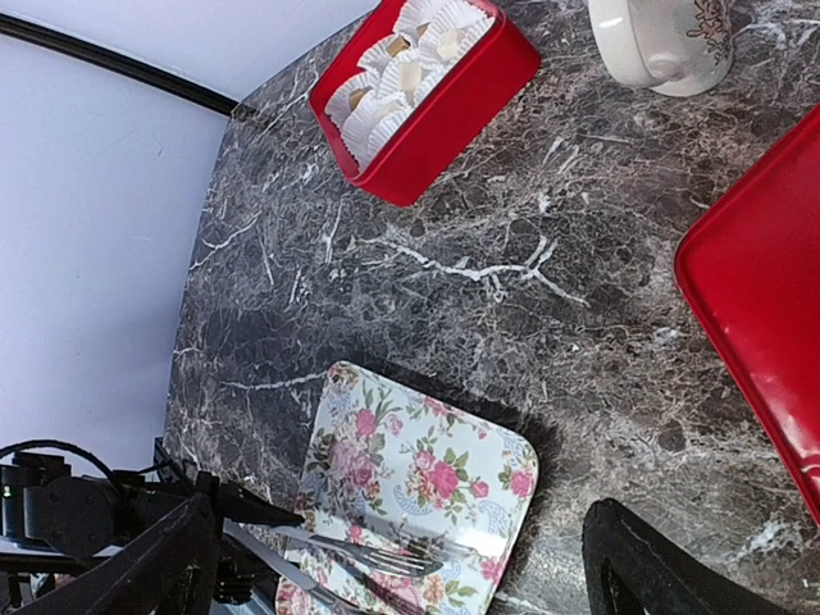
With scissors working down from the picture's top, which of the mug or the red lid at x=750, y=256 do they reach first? the mug
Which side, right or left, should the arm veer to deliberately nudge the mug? right
